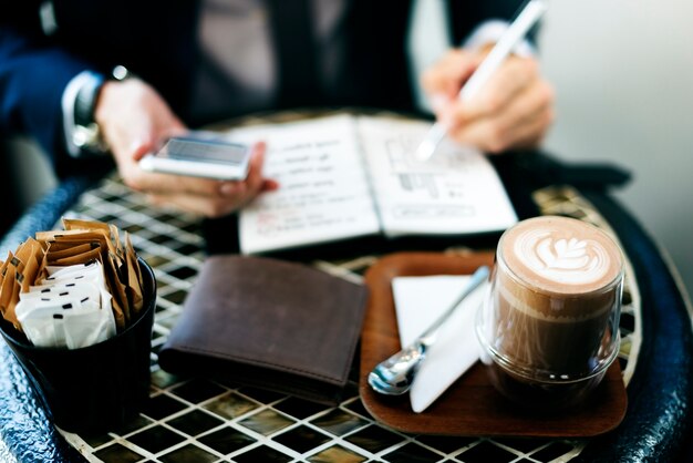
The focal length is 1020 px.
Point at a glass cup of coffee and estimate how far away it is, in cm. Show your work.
Location: (551, 311)
Endpoints: (536, 409), (567, 218)
Size in pixels = √((567 − 536)² + (409 − 218)²) = 193 px
Physical size ≈ 11.2 cm
Depth = focal length × physical size ÷ size in pixels = 1020 × 11.2 ÷ 193 = 59.2 cm
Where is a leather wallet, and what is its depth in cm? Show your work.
Location: (269, 328)
Endpoints: (178, 321), (360, 332)
Size in pixels = √((360 − 178)² + (332 − 321)²) = 182 px
Physical size ≈ 11.7 cm
Depth = focal length × physical size ÷ size in pixels = 1020 × 11.7 ÷ 182 = 65.6 cm
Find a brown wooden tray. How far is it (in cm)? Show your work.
Location: (474, 386)
Endpoints: (365, 315), (604, 432)
Size in pixels = √((604 − 365)² + (432 − 315)²) = 266 px
Physical size ≈ 16.3 cm
Depth = focal length × physical size ÷ size in pixels = 1020 × 16.3 ÷ 266 = 62.5 cm
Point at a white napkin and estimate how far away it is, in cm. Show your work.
Location: (450, 336)
Endpoints: (435, 276), (440, 394)
Size in pixels = √((440 − 435)² + (394 − 276)²) = 118 px
Physical size ≈ 7.8 cm
Depth = focal length × physical size ÷ size in pixels = 1020 × 7.8 ÷ 118 = 67.4 cm
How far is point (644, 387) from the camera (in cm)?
65.2
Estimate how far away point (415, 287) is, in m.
0.712
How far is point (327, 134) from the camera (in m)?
0.866
